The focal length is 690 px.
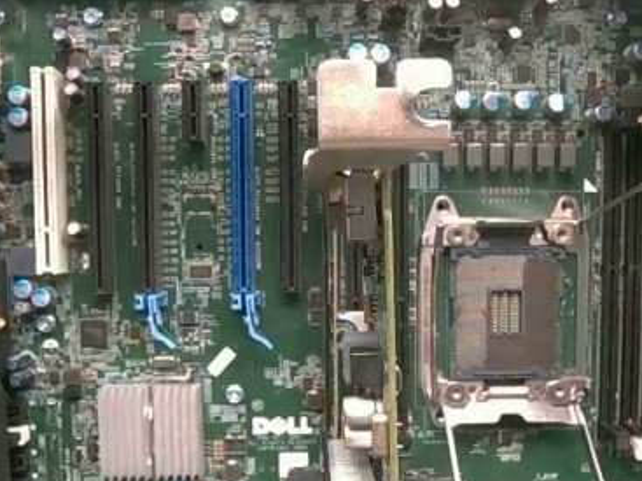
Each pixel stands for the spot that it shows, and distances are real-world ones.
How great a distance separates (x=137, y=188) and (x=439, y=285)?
0.139 m

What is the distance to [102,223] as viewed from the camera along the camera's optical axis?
0.297m

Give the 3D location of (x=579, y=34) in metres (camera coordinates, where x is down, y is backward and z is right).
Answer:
(-0.091, -0.309, 0.114)

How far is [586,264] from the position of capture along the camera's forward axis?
1.011 ft

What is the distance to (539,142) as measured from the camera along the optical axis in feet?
1.005

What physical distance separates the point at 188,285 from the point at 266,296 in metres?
0.035

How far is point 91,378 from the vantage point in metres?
0.299

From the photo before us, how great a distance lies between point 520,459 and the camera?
1.009 ft

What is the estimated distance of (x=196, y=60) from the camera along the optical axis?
0.302 m

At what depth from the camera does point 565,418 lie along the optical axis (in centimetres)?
29.5

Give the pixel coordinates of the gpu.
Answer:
[387, 366]

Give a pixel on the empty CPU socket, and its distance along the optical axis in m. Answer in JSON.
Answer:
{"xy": [506, 313], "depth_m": 0.305}

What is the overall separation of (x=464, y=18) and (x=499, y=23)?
0.052ft

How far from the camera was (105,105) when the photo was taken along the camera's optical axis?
29.8 cm

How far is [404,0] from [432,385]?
168mm

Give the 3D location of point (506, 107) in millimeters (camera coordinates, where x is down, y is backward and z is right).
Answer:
(-58, -306, 81)
